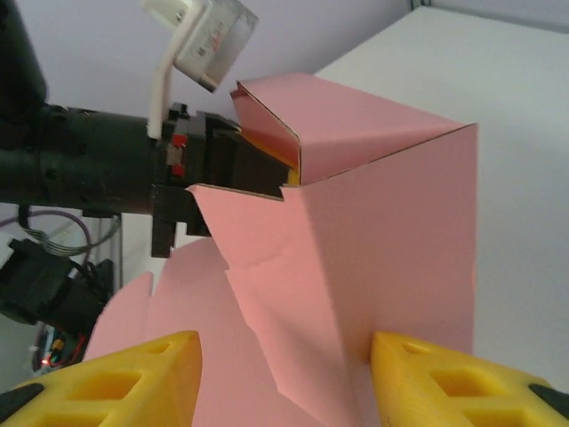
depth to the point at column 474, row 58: 49cm
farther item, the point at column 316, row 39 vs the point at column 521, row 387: the point at column 316, row 39
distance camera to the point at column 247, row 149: 19cm
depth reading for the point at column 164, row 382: 7cm
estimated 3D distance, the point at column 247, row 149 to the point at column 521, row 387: 16cm
